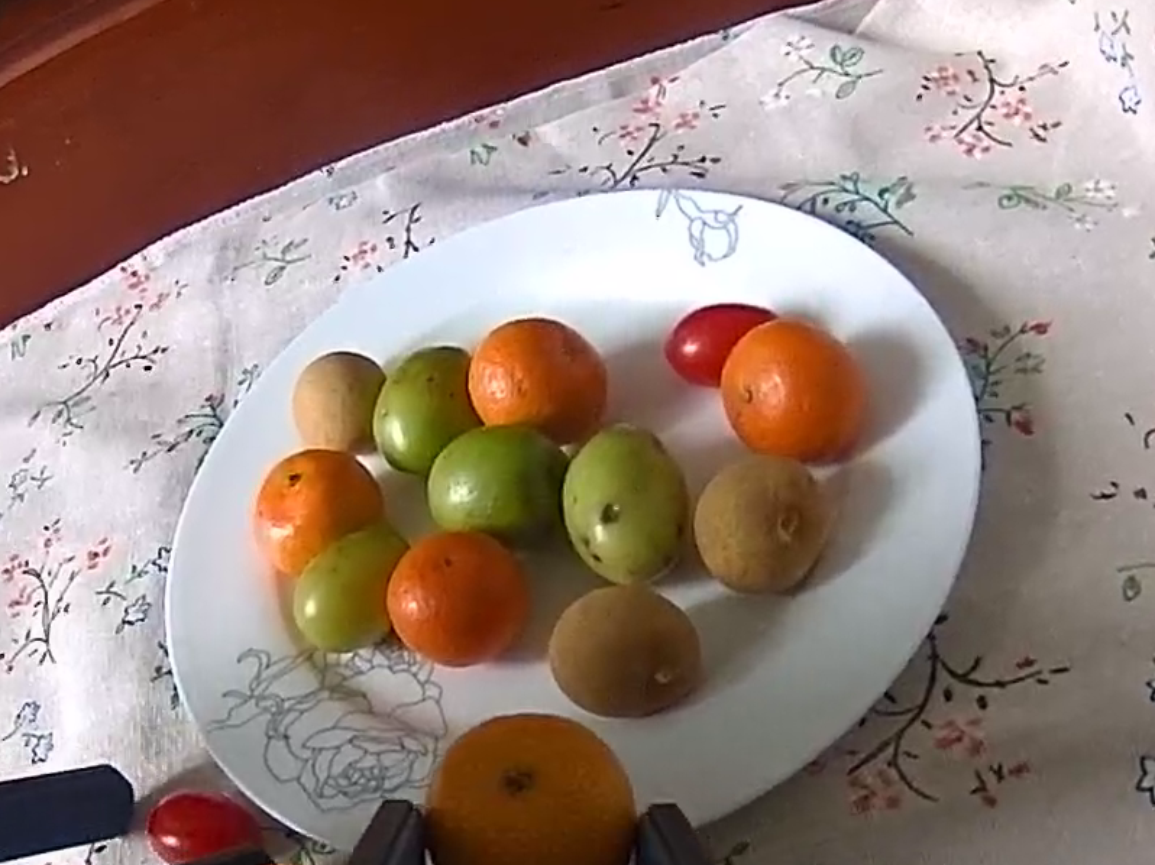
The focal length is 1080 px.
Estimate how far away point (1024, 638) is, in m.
0.20
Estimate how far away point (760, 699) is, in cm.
20.5
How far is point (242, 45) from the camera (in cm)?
33.5
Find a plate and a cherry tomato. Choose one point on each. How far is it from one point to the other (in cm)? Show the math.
Plate: at (317, 735), depth ≈ 23.5 cm
Cherry tomato: at (702, 336), depth ≈ 25.4 cm
Gap in the image plane ≈ 12.9 cm
Depth gap = 25.4 − 23.5 = 1.9 cm
Straight-line distance = √(gap in the image plane² + depth gap²) = √(12.9² + 1.9²) = 13.0 cm
